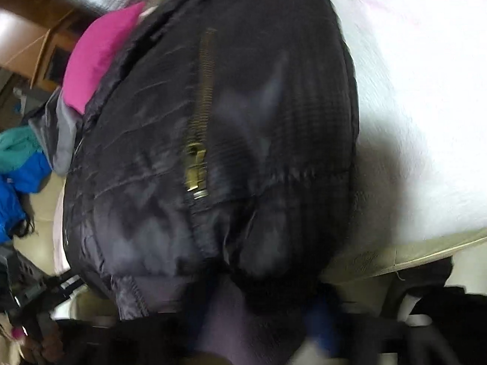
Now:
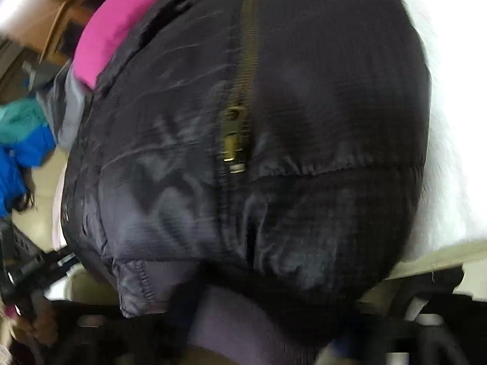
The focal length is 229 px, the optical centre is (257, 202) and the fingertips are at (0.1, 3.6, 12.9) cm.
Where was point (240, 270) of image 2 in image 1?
[215, 280]
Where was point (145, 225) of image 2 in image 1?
[133, 245]
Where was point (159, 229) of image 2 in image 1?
[145, 248]
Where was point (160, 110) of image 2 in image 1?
[138, 146]
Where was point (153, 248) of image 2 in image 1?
[141, 264]
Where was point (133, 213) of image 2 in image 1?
[123, 235]
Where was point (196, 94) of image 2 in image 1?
[165, 130]
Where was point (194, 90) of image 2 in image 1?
[163, 127]
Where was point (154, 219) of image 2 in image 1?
[139, 240]
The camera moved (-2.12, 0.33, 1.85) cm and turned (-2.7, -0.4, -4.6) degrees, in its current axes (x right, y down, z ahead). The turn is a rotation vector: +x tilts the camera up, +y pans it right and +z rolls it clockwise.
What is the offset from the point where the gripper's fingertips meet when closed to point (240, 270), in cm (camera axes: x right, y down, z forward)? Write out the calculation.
Same point in image 1: (215, 280)
Lens distortion: too large to triangulate
Depth by eye ≈ 10.1 cm
Right of the camera = (x - centre x) * depth / focal length = (240 - 257) * 10.1 / 229 = -0.7 cm
Down from the camera = (y - centre y) * depth / focal length = (270 - 202) * 10.1 / 229 = 3.0 cm
Offset = (right, down, depth) - fingertips = (-0.7, 3.0, 10.1) - (0.1, 3.6, 12.9) = (-0.8, -0.6, -2.8) cm
If I closed now, would that point be between the fingertips? maybe
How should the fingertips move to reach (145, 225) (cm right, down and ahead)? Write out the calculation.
Same point in image 1: (133, 245)
Lens distortion: too large to triangulate
Depth by eye ≈ 12.1 cm
Right of the camera ≈ -6.5 cm
Down from the camera ≈ 1.3 cm
Offset = (right, down, depth) - fingertips = (-6.5, 1.3, 12.1) - (0.1, 3.6, 12.9) = (-6.6, -2.3, -0.8) cm
If I closed now, would that point be between the fingertips? no
